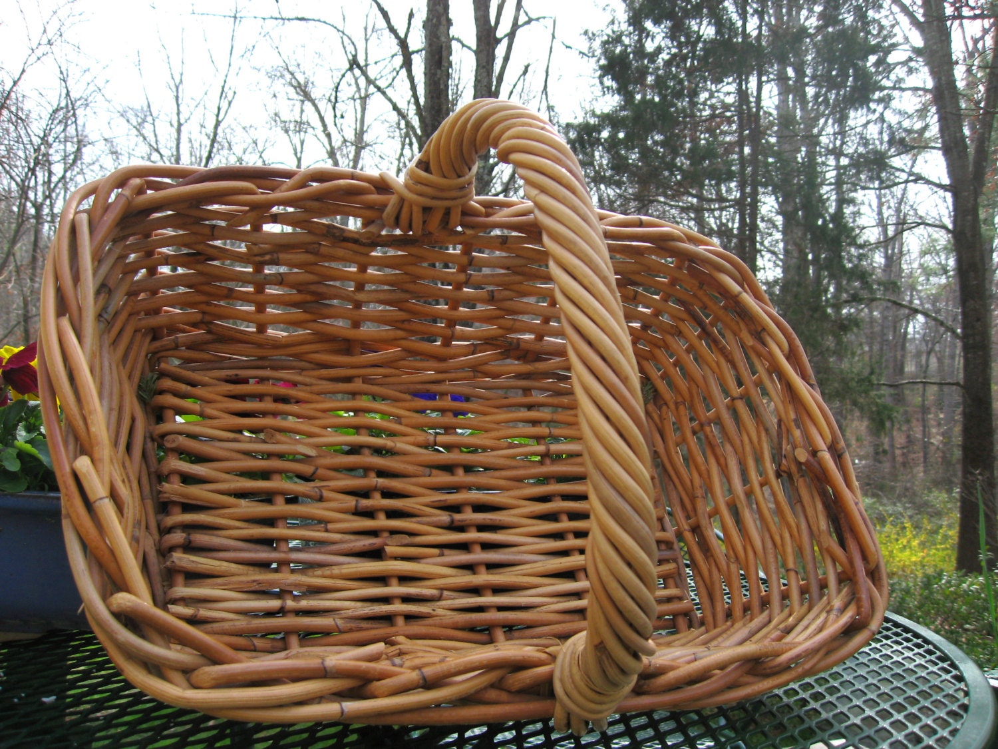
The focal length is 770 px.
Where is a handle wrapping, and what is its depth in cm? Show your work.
Position in the image: (592, 373)
Edge pixels: (502, 104), (627, 693)
Size in the image = √((627 - 502)² + (693 - 104)²) = 602 px
True size ≈ 32.0 cm
Distance = focal length · true size / size in the image = 770 · 32.0 / 602 = 40.9 cm
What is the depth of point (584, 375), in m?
0.402
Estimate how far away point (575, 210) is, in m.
0.441
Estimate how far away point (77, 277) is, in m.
0.498
